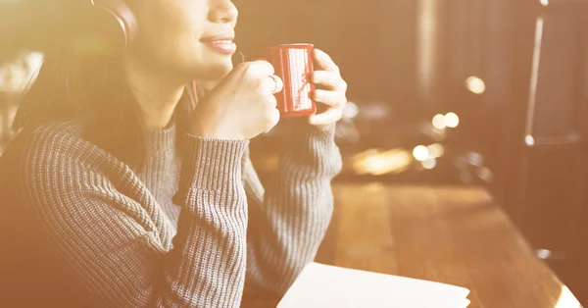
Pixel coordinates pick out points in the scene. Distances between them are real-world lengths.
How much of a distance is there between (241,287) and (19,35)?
4441mm

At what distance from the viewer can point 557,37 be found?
2.02 meters

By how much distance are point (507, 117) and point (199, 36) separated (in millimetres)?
1756

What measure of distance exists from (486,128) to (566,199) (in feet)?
4.55

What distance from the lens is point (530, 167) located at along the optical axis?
87.4 inches

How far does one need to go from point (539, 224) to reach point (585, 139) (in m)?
0.33

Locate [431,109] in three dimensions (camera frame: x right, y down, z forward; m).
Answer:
(1.31, -0.42, 5.91)

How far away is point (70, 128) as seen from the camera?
84 cm

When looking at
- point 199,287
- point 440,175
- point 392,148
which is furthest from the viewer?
point 392,148

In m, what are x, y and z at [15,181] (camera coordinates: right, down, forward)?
(-0.35, 0.04, 0.79)

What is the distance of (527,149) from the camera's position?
6.83 ft

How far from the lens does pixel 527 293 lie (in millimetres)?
962

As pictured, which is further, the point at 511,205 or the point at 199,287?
the point at 511,205

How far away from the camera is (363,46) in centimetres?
648

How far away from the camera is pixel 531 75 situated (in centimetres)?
203

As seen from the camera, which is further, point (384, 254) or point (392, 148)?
point (392, 148)

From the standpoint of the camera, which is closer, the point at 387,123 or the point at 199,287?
the point at 199,287

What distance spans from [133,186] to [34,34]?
0.29 m

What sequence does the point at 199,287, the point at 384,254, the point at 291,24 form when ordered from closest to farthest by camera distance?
the point at 199,287
the point at 384,254
the point at 291,24

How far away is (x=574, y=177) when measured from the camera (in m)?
2.13

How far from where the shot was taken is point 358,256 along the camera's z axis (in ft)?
3.86

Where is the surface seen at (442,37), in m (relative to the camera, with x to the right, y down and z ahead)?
(1.43, -1.12, 5.99)

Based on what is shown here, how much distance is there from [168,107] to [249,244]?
0.28 m
